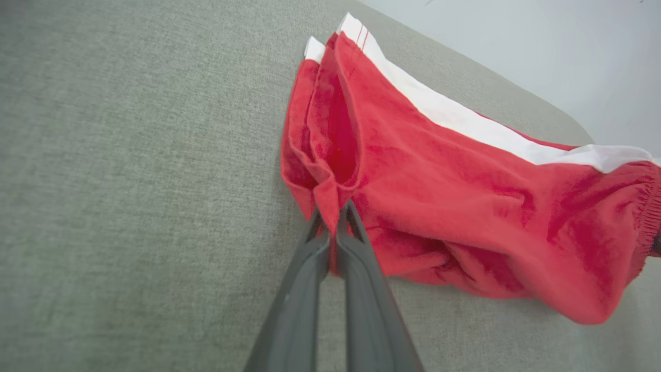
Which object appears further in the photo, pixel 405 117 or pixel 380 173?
pixel 405 117

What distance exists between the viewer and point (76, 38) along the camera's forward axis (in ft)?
0.373

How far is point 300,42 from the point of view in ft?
0.576

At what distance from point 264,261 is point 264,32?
0.145 meters

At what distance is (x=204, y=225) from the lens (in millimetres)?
100

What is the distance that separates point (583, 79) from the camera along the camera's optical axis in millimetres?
592

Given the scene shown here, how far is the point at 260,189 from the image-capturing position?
114 mm

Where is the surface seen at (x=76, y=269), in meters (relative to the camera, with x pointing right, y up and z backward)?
(-0.084, -0.030, -0.080)

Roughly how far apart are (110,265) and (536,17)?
702mm

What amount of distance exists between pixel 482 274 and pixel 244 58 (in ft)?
0.589

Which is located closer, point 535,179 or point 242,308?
point 242,308

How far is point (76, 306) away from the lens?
77mm

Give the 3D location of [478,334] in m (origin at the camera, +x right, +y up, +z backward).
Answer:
(0.078, -0.081, -0.128)

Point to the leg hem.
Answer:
(319, 171)

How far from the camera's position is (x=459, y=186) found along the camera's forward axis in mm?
160

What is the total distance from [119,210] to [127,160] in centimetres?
2.0

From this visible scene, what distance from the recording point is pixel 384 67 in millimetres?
192

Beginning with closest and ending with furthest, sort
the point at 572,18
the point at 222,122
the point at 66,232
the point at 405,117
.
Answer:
1. the point at 66,232
2. the point at 222,122
3. the point at 405,117
4. the point at 572,18
